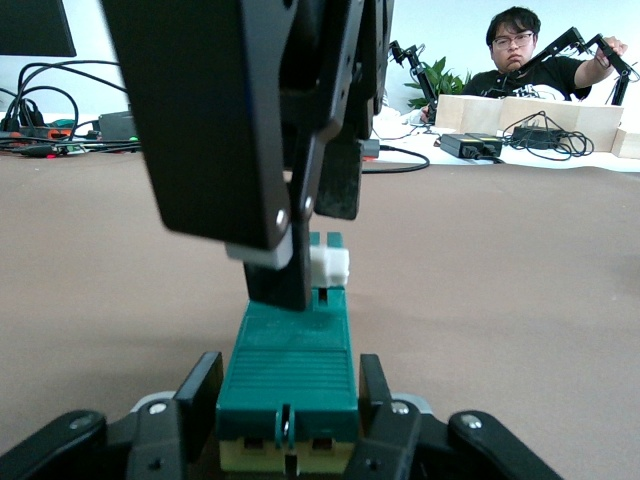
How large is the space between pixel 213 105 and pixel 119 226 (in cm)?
29.3

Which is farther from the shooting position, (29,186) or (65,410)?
(29,186)

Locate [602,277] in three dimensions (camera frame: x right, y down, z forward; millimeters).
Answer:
(192, 23, 263)

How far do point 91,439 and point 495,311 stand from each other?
20.0 cm

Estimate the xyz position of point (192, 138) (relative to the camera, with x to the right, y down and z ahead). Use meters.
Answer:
(-0.028, -0.023, 0.083)

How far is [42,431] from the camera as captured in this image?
0.101 metres

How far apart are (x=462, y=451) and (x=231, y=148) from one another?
0.095 m

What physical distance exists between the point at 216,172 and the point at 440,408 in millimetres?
127

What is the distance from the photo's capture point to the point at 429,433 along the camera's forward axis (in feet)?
0.359

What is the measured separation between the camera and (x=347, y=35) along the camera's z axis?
106 millimetres

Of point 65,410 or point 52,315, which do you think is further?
point 52,315

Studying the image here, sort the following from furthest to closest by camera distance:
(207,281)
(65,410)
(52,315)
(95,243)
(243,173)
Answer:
(95,243) → (207,281) → (52,315) → (65,410) → (243,173)

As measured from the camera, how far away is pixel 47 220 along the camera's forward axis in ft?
1.107

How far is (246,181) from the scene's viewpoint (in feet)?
0.283

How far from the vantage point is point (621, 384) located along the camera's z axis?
0.169 m

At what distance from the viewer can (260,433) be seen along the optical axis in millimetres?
116

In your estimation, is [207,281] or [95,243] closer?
[207,281]

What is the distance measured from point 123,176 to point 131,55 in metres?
0.464

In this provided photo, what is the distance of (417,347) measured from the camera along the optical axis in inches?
7.45

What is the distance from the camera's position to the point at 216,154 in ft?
0.276

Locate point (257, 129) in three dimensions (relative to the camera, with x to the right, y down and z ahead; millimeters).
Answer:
(-14, -24, 80)

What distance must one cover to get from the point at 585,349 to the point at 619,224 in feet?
0.798

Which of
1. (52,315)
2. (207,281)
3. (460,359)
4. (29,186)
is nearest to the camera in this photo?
(460,359)
